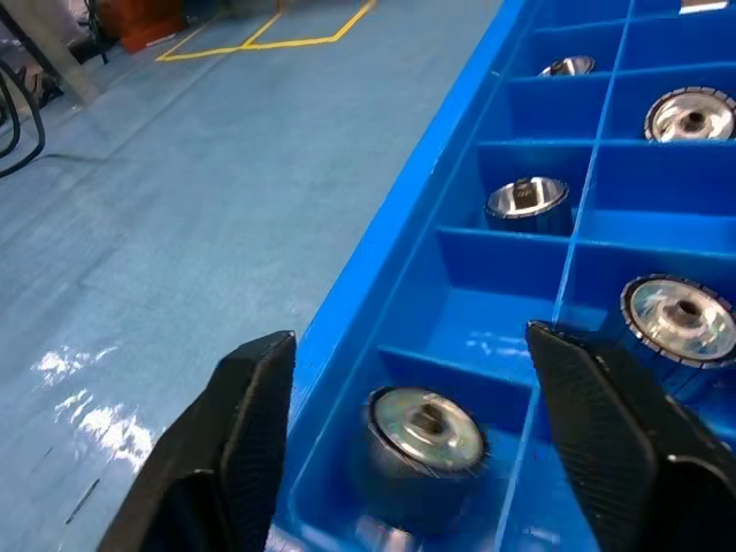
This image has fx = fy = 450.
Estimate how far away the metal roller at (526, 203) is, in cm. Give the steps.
Real span ~ 3.3 cm
Opposite edges: (487, 200), (571, 207)
Apparent span = sqrt((571 - 487)**2 + (207 - 200)**2) = 84 px
Depth = focal length * real span / apparent span = 450 * 3.3 / 84 = 17.7 cm
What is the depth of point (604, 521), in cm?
7.2
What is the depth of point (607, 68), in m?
0.23
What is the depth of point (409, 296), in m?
0.16
